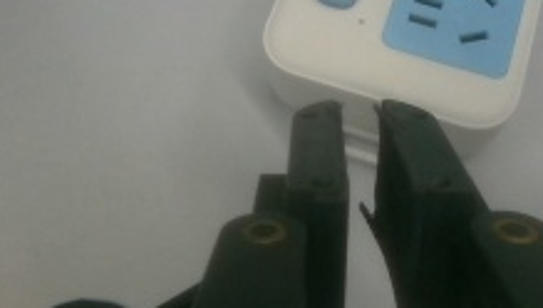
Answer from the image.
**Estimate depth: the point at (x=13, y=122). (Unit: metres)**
0.177 m

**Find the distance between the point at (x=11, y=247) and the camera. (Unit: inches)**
6.5 in

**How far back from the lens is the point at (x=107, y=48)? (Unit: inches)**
7.2 in

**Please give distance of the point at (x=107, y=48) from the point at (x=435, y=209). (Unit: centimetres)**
14.0 cm

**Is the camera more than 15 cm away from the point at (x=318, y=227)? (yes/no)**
no

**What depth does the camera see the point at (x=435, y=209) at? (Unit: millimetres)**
74 mm

